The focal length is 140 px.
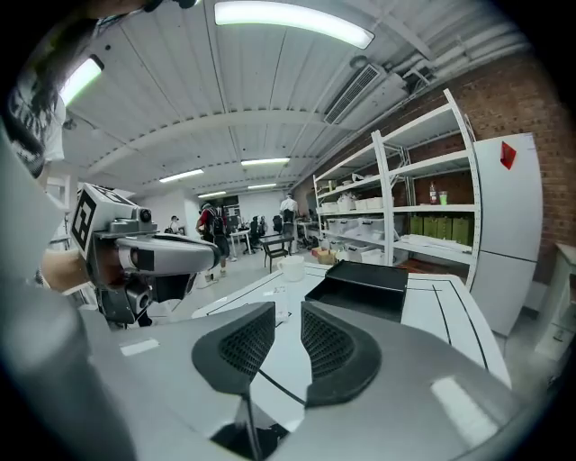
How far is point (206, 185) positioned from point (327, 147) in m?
4.608

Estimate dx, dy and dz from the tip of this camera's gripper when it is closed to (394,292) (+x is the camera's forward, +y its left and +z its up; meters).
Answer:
(0.193, -0.300, -0.113)

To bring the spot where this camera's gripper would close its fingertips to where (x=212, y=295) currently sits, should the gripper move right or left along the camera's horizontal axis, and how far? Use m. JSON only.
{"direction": "left", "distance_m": 1.179}

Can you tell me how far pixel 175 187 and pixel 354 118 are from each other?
573.1 centimetres

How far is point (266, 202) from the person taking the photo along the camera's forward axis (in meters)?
5.615

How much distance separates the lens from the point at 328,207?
275.8 cm

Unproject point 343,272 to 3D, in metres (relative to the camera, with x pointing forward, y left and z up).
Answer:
(0.430, -0.186, -0.137)

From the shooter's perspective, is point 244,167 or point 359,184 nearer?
point 359,184

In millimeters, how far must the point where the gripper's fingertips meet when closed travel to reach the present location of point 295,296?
391

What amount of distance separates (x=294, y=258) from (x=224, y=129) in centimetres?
280.0

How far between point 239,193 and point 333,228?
4.179 m

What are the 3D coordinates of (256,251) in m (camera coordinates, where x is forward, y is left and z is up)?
(4.334, 1.017, -0.644)

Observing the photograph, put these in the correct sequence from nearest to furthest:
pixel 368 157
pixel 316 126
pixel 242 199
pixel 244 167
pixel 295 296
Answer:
pixel 295 296
pixel 368 157
pixel 316 126
pixel 244 167
pixel 242 199

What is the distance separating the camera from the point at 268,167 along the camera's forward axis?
446.2 cm

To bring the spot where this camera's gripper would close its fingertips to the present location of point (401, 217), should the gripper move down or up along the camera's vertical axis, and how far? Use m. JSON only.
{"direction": "up", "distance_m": 0.264}

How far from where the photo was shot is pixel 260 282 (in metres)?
0.592

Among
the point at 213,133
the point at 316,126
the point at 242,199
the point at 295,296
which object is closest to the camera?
the point at 295,296

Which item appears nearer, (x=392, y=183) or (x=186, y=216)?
(x=392, y=183)

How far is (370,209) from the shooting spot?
174.0cm

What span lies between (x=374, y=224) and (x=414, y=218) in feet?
1.686

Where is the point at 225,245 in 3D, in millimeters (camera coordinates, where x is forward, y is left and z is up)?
(2530, 1235, -264)

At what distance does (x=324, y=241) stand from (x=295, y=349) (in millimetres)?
2854

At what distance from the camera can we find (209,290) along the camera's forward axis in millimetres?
2031

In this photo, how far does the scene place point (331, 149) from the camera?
10.119 ft

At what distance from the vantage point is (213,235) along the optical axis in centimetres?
237.6

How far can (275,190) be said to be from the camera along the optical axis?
5.663 meters

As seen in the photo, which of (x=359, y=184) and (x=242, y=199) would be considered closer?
(x=359, y=184)
